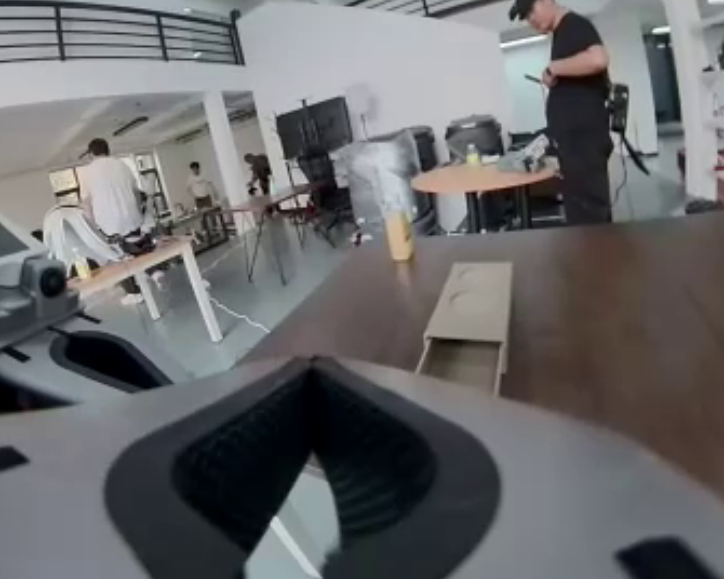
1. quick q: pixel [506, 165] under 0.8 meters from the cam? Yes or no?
No.
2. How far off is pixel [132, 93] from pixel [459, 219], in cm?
About 403.3 centimeters.
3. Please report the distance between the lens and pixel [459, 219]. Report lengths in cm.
About 281.2 centimeters.
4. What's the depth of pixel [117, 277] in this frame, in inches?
About 57.4 inches.
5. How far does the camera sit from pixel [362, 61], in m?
About 3.629 meters.
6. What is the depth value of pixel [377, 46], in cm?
About 347.1 centimeters.
